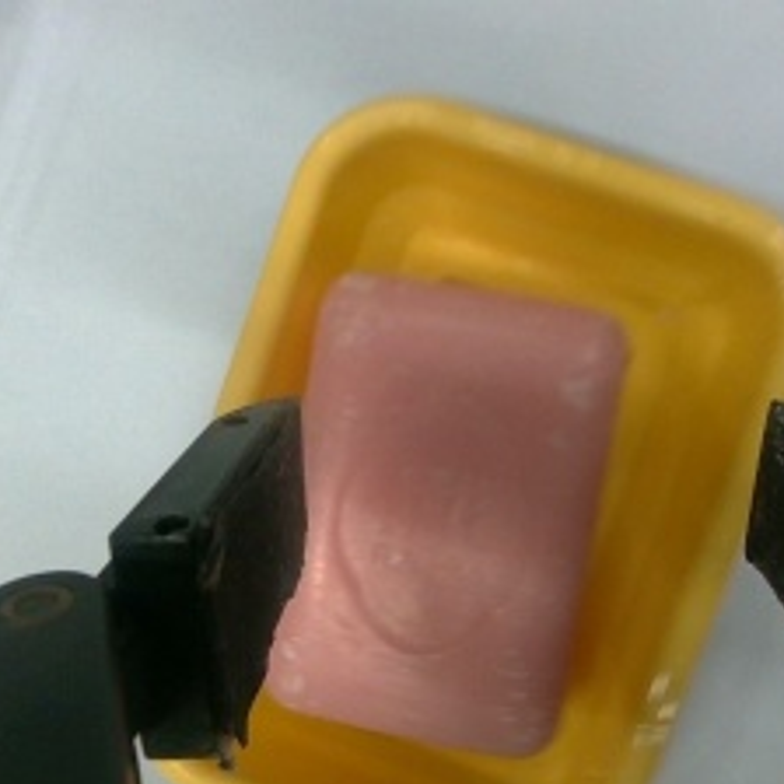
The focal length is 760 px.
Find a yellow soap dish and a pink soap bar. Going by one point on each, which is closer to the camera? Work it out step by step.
Yellow soap dish: pixel (442, 190), depth ~ 14.6 cm
Pink soap bar: pixel (463, 393), depth ~ 12.5 cm
Compare the depths: 12.5 < 14.6
Closer to the camera: pink soap bar
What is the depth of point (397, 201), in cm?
14.8
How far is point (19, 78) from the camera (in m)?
0.171
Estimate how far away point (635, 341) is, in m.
0.153
